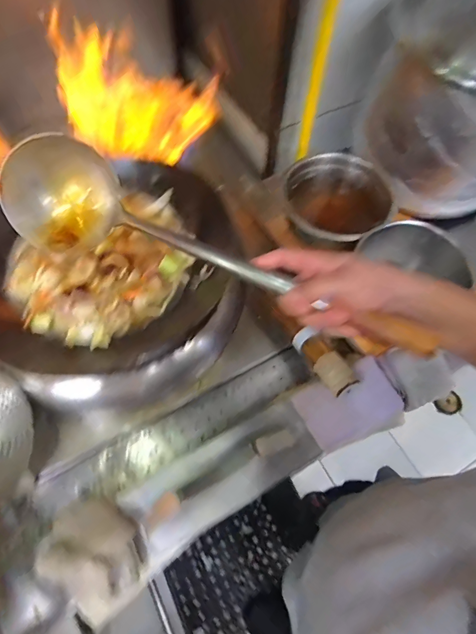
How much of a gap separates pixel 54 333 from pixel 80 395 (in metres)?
0.146

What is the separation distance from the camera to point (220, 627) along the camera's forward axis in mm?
1046

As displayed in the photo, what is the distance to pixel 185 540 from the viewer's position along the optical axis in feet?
1.663

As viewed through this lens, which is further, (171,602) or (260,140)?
(171,602)

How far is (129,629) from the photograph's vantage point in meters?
1.225

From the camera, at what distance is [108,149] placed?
63.1 centimetres

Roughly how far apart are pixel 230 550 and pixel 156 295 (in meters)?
0.947

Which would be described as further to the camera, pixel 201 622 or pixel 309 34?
pixel 201 622

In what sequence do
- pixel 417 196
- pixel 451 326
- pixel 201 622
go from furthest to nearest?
1. pixel 201 622
2. pixel 417 196
3. pixel 451 326

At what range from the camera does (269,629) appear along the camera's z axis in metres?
1.047

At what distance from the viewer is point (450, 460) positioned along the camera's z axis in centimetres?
130.3

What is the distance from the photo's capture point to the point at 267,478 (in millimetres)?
547

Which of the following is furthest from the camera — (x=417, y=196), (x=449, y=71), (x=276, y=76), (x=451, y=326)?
(x=417, y=196)

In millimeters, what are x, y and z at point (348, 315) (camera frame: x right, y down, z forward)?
(107, -1, 355)

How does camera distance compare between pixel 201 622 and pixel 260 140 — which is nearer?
pixel 260 140

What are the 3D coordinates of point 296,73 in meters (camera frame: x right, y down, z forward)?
(0.095, -0.400, 0.596)

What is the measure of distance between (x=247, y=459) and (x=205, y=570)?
0.790 meters

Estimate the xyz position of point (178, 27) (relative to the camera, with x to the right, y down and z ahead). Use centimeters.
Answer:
(-12.3, -60.2, 75.9)

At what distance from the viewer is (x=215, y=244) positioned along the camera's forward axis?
663 millimetres

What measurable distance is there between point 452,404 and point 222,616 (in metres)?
1.022

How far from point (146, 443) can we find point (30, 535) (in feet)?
0.645

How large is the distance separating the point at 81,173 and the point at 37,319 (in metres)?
0.232

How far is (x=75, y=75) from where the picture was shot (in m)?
0.595
